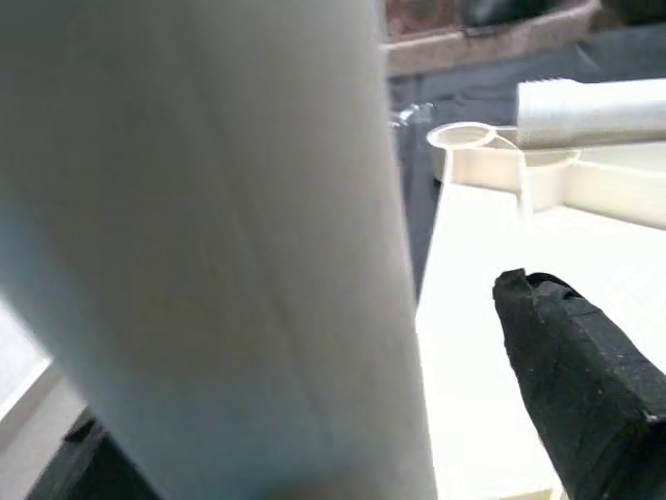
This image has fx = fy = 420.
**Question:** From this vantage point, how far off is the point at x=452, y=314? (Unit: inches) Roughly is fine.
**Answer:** ~9 inches.

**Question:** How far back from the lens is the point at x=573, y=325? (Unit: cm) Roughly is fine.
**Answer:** ~7 centimeters.

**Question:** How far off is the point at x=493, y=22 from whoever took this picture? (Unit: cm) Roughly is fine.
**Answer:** ~90 centimeters.

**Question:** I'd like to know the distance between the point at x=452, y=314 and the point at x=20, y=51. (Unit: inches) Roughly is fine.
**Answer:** ~9 inches.

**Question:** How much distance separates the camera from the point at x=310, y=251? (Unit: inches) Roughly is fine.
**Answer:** ~2 inches.

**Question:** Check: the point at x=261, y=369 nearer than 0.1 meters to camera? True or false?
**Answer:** True.

